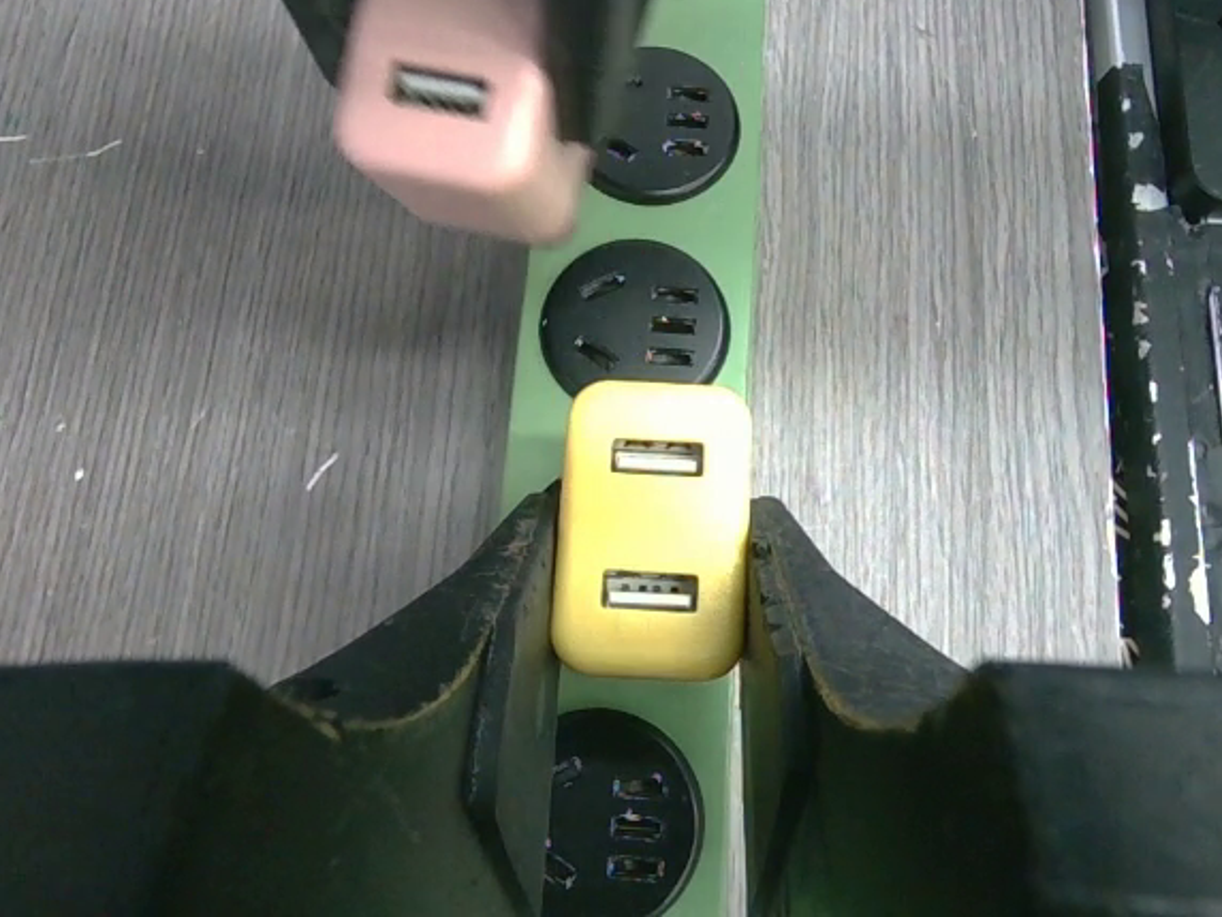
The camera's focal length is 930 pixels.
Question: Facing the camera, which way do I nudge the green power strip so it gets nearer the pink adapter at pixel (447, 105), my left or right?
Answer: right

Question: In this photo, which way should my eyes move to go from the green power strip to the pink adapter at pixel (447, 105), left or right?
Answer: left

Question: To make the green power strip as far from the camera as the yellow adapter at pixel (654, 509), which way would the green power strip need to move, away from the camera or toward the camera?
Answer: toward the camera

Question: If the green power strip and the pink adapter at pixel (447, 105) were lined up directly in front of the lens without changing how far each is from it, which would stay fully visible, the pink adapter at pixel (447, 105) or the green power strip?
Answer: the pink adapter

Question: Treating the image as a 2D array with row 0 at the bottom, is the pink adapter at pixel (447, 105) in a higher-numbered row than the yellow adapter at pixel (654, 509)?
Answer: yes

